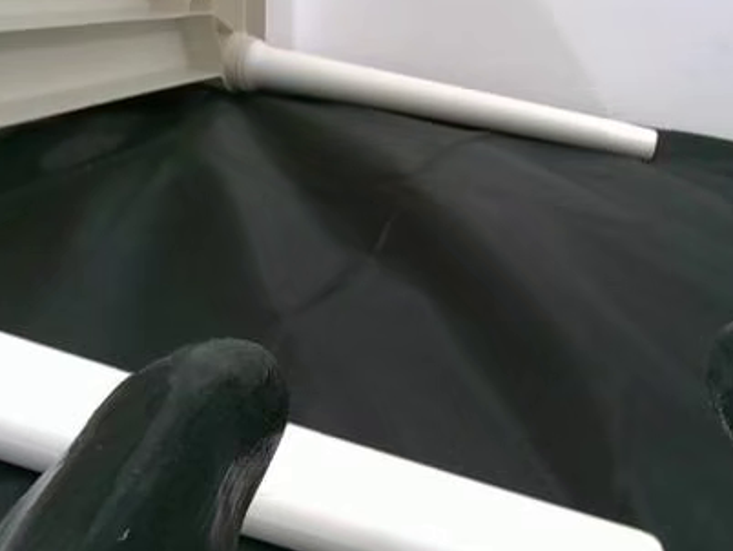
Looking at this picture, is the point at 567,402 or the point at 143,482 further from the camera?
the point at 567,402

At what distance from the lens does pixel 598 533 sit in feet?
0.650

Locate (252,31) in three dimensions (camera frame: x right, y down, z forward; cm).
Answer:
(-10.3, -22.3, 69.3)

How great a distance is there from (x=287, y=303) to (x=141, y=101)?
311 millimetres

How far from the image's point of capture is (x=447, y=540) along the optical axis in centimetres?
19.9

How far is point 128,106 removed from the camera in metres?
0.558

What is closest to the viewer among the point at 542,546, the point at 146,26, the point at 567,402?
the point at 542,546

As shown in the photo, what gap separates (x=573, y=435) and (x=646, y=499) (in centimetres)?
3.7

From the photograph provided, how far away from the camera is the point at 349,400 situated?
280mm

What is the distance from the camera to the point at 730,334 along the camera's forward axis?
3.81 inches

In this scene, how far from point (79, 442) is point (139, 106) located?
1.743 feet

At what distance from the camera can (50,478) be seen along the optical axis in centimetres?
7.0

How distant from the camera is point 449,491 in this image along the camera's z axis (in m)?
0.204

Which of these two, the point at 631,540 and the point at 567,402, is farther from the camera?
the point at 567,402

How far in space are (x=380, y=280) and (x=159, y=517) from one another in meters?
0.295

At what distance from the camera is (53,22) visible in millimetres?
475

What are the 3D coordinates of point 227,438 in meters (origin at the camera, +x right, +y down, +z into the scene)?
(-0.015, 0.018, 0.083)

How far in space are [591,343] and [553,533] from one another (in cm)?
14.1

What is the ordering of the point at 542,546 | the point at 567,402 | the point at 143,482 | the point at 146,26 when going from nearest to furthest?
the point at 143,482 < the point at 542,546 < the point at 567,402 < the point at 146,26

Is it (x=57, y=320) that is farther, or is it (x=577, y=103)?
(x=577, y=103)

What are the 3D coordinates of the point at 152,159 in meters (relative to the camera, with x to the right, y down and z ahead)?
(-0.129, -0.070, 0.465)

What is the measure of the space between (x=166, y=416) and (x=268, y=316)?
24.8cm

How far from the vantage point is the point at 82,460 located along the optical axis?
0.225ft
